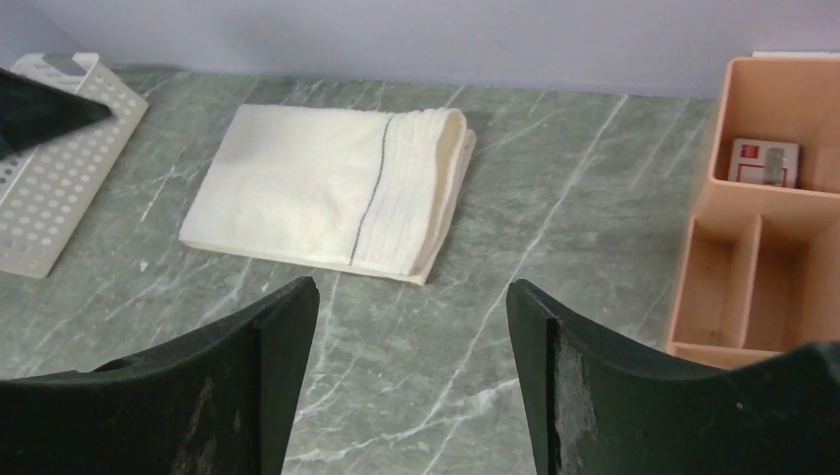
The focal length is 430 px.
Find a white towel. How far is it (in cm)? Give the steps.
Position in the image: (328, 193)
Opposite edges: (314, 266), (340, 109)
Size in the image = sqrt((340 - 314)**2 + (266 - 109)**2) = 159 px
Actual size ~ 16.1 cm
Depth = focal length * actual size / size in the image = 430 * 16.1 / 159 = 43.5 cm
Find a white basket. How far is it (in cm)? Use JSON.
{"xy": [53, 175], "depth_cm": 51.7}
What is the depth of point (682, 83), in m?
0.339
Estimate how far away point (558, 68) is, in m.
0.374
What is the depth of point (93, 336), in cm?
46.5
